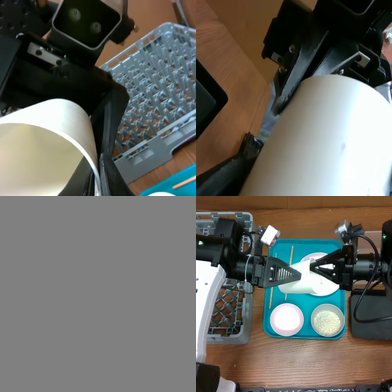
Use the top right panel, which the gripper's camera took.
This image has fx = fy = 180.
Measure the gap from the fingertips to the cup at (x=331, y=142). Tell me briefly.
Around 0.032 meters, I'd say.
